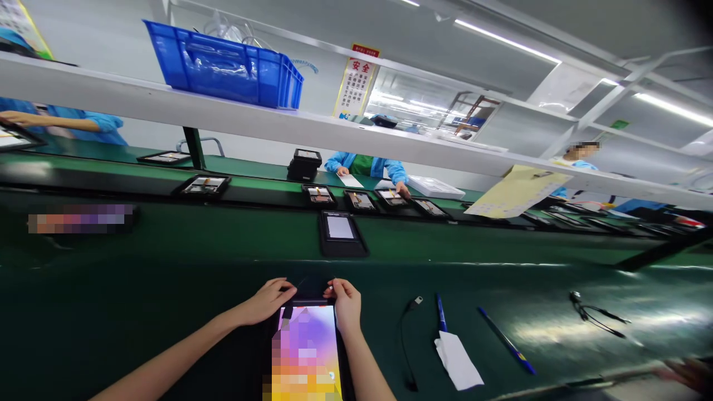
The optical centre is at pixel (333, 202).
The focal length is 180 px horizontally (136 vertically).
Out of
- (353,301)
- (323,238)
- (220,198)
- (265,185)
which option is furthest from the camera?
(265,185)

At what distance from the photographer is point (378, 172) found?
4.883 feet

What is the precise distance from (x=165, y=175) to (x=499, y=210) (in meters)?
1.248

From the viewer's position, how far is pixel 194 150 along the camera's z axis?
0.842 metres

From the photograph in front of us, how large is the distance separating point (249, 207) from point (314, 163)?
0.479 m

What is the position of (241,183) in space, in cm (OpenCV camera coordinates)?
(-48.5, -13.0, 93.1)

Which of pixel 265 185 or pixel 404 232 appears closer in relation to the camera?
pixel 404 232

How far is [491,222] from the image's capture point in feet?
3.671

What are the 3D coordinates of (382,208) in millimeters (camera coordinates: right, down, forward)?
(261, 43, 947)

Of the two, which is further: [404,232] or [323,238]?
[404,232]

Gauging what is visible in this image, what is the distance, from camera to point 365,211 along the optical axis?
864 millimetres

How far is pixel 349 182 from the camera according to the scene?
1235 mm

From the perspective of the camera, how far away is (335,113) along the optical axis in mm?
2037

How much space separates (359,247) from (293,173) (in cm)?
68.5

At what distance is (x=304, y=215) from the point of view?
28.44 inches

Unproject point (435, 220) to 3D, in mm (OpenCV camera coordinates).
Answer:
(542, 133, 947)

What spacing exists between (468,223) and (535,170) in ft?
2.544

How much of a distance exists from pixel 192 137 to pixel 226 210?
50.3 centimetres

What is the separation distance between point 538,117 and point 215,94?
9.693ft

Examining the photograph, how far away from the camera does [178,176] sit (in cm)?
81.4

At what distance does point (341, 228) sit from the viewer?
2.242 ft

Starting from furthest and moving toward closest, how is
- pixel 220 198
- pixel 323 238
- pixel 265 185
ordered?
pixel 265 185
pixel 220 198
pixel 323 238

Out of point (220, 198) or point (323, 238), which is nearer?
point (323, 238)
